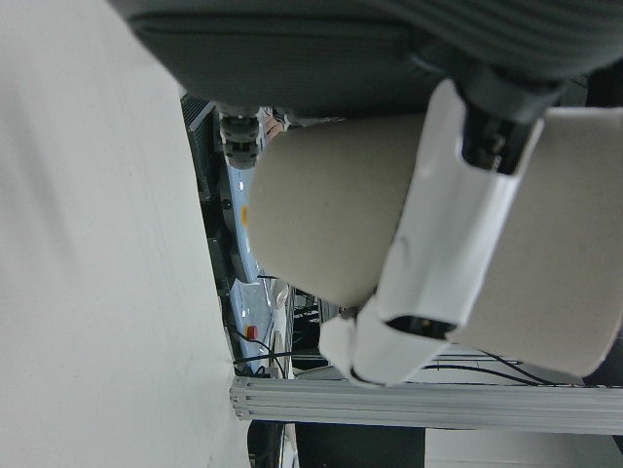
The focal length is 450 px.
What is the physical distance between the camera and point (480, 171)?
75 mm

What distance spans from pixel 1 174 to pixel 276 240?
0.844ft

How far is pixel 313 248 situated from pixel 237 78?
0.042 m

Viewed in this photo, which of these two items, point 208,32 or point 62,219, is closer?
point 208,32

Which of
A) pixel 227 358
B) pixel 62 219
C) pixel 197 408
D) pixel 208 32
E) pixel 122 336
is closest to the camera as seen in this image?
pixel 208 32

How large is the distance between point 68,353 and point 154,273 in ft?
0.466

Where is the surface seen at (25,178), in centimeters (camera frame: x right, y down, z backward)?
(-19.5, -3.6, -30.4)

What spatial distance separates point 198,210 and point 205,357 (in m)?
0.200

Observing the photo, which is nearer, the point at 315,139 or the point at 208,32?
the point at 208,32

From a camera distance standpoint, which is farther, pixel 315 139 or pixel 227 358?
pixel 227 358

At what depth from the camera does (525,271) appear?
9.1 centimetres

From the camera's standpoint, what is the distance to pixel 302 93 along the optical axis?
0.093 metres

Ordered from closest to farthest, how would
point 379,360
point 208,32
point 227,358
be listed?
point 208,32 < point 379,360 < point 227,358

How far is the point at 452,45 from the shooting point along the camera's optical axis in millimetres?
70

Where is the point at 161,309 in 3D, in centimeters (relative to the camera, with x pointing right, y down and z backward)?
(-16.5, 8.4, -48.9)

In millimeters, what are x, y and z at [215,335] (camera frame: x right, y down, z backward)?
(-140, 149, -644)

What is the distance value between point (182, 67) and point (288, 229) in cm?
4.3

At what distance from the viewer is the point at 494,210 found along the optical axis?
7.8 centimetres

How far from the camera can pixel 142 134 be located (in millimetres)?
455

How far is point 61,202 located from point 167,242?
173 millimetres

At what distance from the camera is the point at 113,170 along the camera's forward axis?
1.327 ft

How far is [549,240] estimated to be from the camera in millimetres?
89

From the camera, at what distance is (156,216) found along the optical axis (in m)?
0.480
